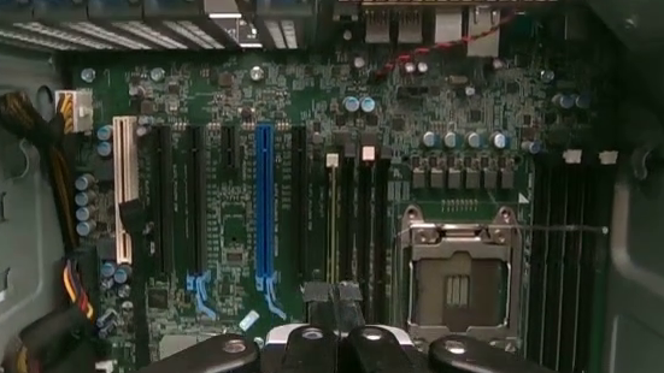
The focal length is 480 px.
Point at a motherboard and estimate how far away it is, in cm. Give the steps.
Location: (285, 170)
Opposite edges: (76, 214), (533, 180)
Span in the image = √((533 - 76)² + (214 - 180)²) = 458 px
Real span ≈ 27.2 cm
Depth = focal length × real span / span in the image = 480 × 27.2 / 458 = 28.5 cm
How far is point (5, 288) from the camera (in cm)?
23.1
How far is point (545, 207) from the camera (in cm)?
28.1
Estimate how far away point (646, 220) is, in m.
0.262
